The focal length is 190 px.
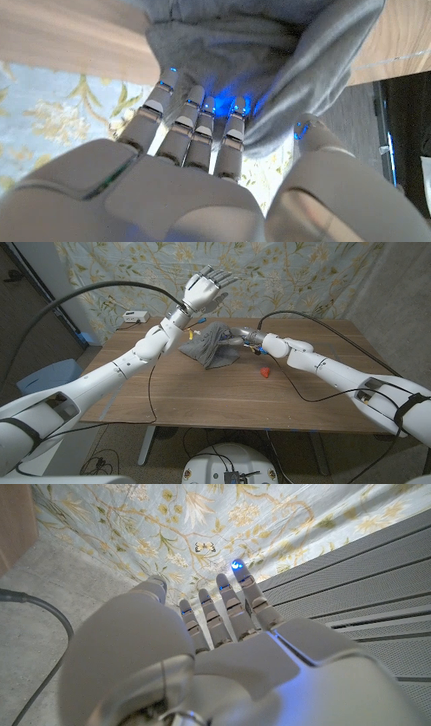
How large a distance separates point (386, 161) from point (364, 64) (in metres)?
1.48

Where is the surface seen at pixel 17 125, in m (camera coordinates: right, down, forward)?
(-0.328, 0.007, 0.312)

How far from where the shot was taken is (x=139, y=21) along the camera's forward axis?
231 mm

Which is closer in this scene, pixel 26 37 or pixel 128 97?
pixel 26 37

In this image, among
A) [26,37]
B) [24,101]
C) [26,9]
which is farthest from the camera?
[24,101]

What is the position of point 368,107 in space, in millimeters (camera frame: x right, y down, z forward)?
(1224, -95, 1561)

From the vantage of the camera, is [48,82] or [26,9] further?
[48,82]

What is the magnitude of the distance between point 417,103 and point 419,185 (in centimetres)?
53.3

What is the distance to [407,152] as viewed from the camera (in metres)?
1.42

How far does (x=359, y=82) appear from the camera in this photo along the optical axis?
59.6cm

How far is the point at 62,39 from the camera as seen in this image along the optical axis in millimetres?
257

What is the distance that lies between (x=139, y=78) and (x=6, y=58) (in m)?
0.21

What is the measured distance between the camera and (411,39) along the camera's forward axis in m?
0.33

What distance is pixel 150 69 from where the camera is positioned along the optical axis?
1.279 feet

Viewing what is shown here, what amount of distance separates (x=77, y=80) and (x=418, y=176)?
203.0cm

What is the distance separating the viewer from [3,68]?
0.31 m

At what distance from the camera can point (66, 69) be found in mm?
360

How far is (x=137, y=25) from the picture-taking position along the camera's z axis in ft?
0.79

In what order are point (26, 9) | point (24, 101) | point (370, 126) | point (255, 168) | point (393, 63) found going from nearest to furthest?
1. point (26, 9)
2. point (24, 101)
3. point (393, 63)
4. point (255, 168)
5. point (370, 126)

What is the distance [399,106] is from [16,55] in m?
2.02

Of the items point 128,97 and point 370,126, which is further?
point 370,126

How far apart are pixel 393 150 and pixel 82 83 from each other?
195.1 cm

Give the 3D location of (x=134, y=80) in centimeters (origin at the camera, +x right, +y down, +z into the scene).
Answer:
(-19.0, -8.6, 44.6)
